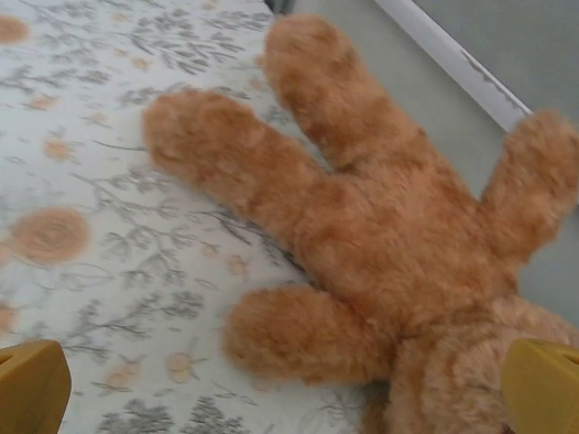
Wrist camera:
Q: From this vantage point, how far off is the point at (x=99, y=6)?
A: Roughly 389 millimeters.
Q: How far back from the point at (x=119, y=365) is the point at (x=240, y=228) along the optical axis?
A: Roughly 71 millimeters.
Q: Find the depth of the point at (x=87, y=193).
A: Roughly 267 millimeters.
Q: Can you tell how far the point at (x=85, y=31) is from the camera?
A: Roughly 361 millimeters.
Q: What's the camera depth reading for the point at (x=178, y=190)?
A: Roughly 290 millimeters.
